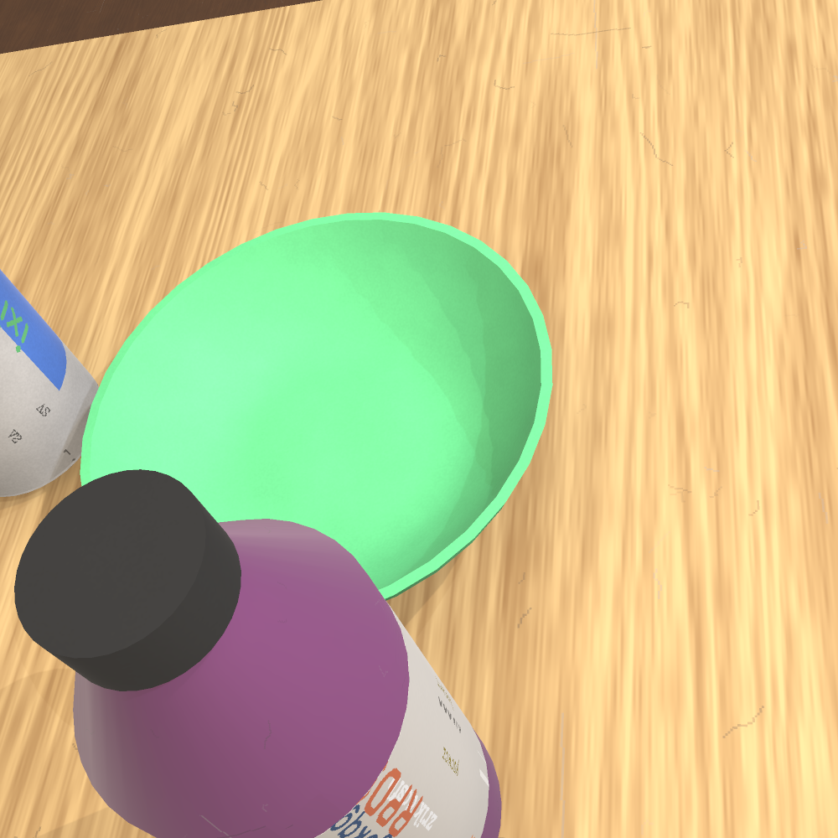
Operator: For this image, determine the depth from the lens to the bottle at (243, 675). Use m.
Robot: approx. 0.166 m
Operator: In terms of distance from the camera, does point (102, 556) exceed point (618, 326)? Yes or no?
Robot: no
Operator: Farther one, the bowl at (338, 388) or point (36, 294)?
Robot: point (36, 294)
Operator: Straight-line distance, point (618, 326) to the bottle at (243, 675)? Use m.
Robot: approx. 0.199 m
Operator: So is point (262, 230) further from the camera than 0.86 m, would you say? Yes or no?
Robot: no
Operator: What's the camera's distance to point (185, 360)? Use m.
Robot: approx. 0.347 m
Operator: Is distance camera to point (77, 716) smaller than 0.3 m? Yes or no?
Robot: yes
